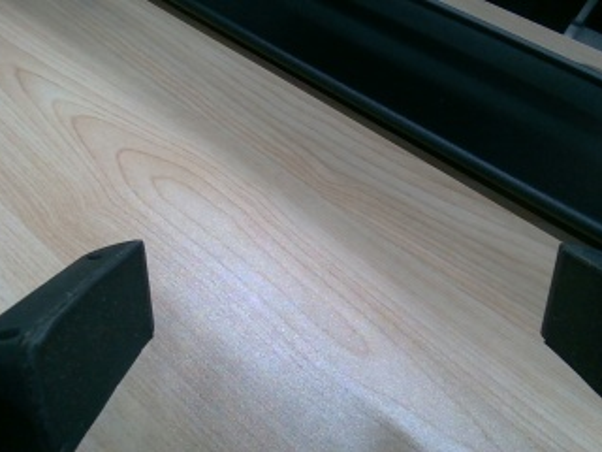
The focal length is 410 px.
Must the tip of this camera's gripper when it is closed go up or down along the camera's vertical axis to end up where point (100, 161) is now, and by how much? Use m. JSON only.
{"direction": "up", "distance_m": 0.042}

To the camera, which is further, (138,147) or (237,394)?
(138,147)

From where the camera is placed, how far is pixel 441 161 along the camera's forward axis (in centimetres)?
28.8

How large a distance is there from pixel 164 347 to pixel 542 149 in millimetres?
283

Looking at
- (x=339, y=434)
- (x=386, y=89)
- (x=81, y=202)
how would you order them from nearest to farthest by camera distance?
(x=339, y=434) → (x=81, y=202) → (x=386, y=89)

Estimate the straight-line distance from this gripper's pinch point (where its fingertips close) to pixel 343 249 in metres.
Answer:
0.104

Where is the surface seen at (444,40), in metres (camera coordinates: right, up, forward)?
(0.143, 0.184, 0.400)

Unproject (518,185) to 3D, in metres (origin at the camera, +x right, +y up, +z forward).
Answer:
(0.141, 0.026, 0.261)

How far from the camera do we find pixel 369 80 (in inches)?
12.40

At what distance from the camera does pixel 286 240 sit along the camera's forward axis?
21.3 cm

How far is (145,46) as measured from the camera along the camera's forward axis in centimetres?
31.7

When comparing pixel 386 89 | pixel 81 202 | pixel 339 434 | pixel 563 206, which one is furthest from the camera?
pixel 386 89

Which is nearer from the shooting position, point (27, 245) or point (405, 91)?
point (27, 245)

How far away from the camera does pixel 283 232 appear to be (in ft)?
0.708

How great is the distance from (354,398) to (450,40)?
37.2 centimetres

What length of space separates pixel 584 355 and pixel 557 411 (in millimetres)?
120

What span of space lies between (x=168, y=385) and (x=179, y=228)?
0.256 feet

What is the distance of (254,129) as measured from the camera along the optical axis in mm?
272

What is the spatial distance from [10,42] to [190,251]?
22.1 centimetres

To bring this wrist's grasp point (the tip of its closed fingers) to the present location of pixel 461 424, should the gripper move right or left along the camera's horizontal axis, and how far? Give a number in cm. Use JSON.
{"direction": "right", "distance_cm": 5.4}

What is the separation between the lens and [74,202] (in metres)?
0.203

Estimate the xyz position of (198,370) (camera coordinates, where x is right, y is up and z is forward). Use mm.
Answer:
(-40, -56, 160)

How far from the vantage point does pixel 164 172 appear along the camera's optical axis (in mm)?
229

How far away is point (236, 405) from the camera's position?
15.4cm

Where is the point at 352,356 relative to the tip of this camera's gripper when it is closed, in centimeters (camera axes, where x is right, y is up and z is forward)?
(1.1, -5.0, 6.3)

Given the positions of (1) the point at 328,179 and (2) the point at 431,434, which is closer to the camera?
(2) the point at 431,434
